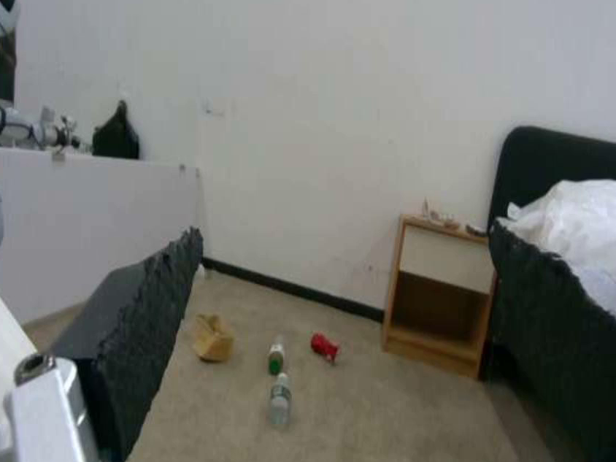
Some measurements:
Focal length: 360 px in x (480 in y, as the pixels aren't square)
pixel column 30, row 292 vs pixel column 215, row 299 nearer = Pixel column 30, row 292
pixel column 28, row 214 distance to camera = 3.5 feet
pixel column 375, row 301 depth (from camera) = 5.8 feet
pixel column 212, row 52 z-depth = 6.2 feet
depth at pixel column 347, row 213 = 5.8 feet
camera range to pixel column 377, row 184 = 5.7 feet
